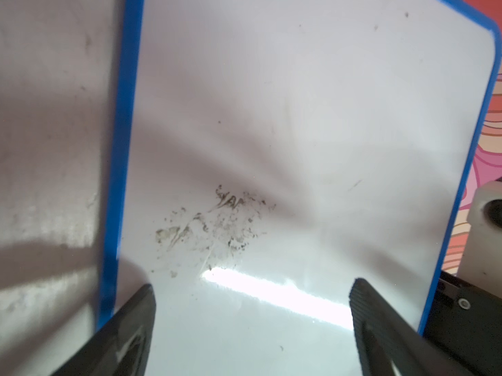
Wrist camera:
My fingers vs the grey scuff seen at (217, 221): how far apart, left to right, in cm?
left 1.3 cm
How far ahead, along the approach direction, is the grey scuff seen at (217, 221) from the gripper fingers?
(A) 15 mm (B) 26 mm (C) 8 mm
B
